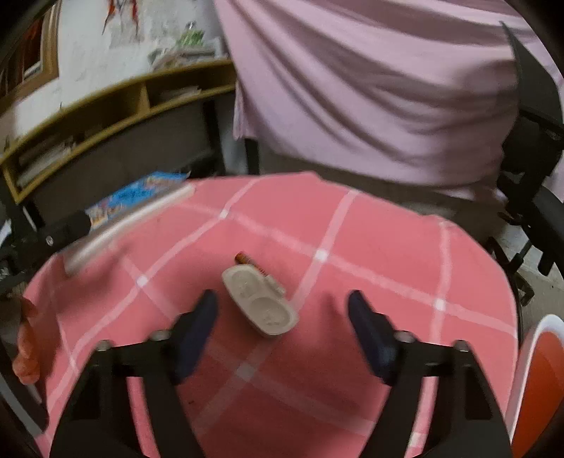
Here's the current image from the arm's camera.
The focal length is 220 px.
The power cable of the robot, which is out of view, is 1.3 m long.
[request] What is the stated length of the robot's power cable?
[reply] 1.3 m
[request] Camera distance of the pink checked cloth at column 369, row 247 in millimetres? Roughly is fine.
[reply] Around 165 millimetres.
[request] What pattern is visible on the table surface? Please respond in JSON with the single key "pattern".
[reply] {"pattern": "crossing pale lines"}
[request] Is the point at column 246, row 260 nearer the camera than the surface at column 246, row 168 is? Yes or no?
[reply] Yes.
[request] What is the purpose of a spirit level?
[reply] A spirit level shows whether a surface is horizontal or vertical.
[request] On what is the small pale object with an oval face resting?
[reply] On the table surface
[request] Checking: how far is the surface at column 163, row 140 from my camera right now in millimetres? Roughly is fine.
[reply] Around 949 millimetres.
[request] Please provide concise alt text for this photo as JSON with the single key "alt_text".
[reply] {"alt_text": "Black gripper fingers in front of a small pale object on a pinkish-red table, with a draped cloth behind"}
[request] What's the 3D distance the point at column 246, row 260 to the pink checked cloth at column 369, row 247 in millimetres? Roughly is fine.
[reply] Around 98 millimetres.
